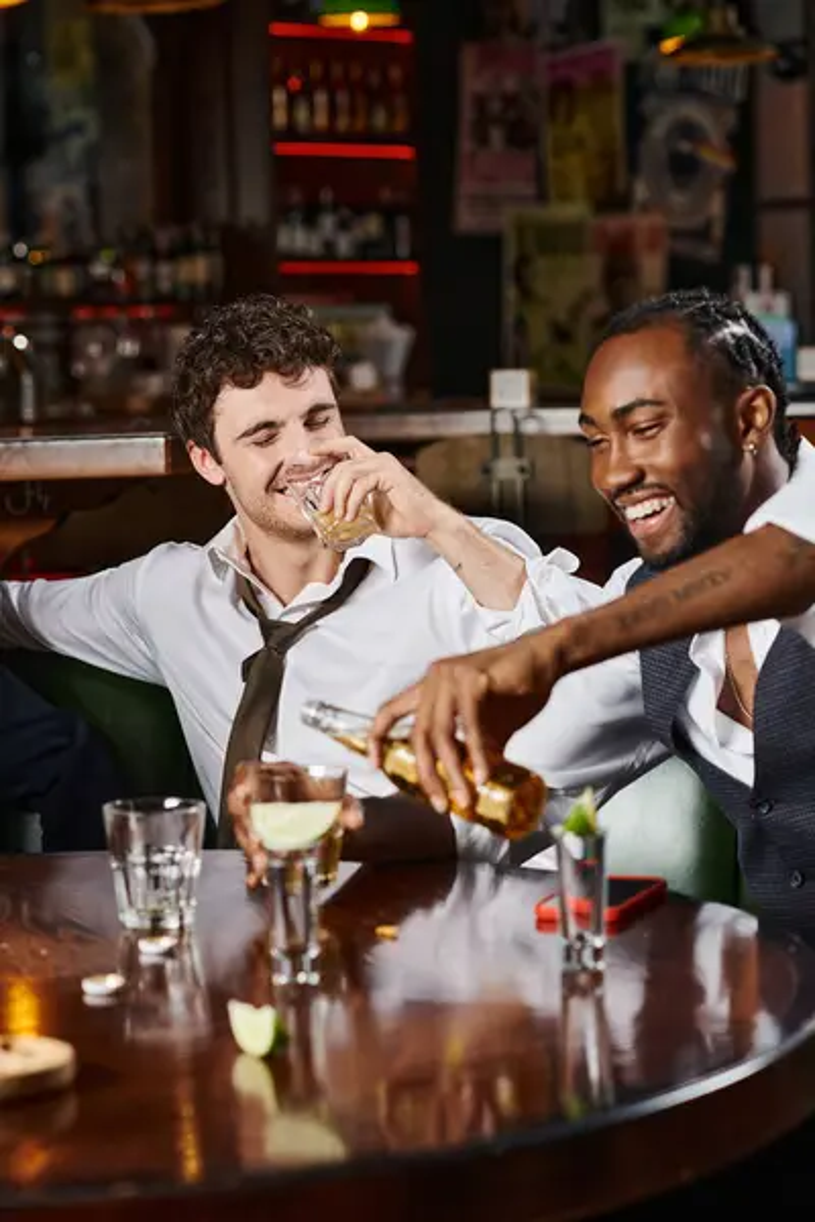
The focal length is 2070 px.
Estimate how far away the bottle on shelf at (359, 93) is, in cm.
835.2
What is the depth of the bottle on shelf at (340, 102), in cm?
828.1
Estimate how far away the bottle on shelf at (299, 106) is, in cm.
818.8
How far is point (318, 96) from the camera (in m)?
8.22
